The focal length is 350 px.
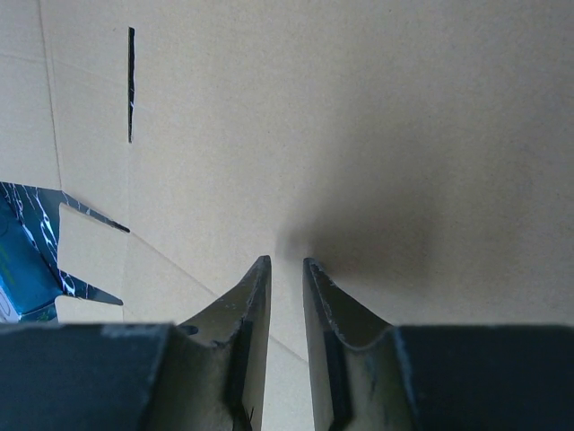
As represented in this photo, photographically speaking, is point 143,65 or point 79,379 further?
point 143,65

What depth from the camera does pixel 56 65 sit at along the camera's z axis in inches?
8.78

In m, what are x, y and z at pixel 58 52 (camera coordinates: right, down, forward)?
(-0.145, -0.104, 0.217)

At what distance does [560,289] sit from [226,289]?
144 mm

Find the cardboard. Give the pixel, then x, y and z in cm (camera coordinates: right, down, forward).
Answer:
(359, 117), at (2.3, -3.5, 12.0)

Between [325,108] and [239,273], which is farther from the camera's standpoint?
[239,273]

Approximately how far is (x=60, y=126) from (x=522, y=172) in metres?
0.273

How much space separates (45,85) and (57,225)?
12.1 cm

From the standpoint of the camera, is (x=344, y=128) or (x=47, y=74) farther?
(x=47, y=74)

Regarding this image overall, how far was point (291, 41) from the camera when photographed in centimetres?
12.6

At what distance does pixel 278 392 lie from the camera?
0.618 ft

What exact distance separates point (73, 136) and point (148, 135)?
0.280 feet

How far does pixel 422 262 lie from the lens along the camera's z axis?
12.2 centimetres

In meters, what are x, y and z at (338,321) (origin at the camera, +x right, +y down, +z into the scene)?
(0.011, 0.024, 0.081)

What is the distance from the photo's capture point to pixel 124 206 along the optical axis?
0.224 m

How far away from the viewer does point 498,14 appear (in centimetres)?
9.1

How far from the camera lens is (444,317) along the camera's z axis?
0.402ft

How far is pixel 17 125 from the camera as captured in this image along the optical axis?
24.5 cm
